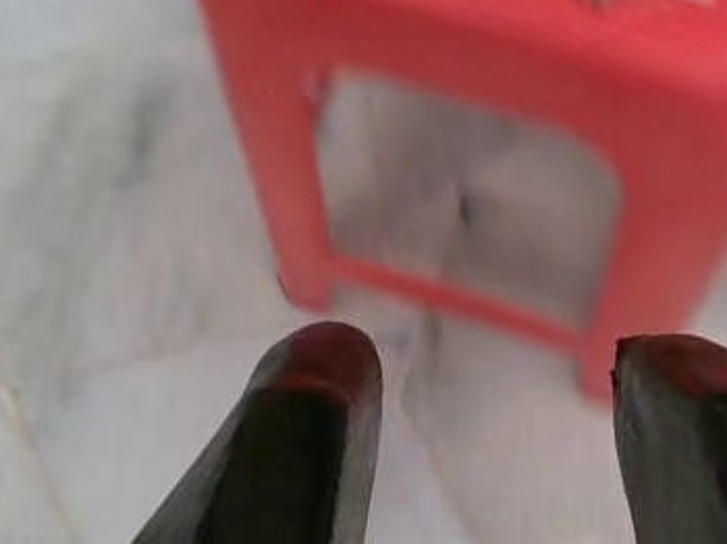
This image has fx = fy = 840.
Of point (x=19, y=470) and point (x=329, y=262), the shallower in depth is point (x=329, y=262).
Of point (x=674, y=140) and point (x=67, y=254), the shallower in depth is point (x=674, y=140).
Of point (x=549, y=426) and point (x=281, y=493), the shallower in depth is point (x=281, y=493).
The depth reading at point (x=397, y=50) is 32.6cm.
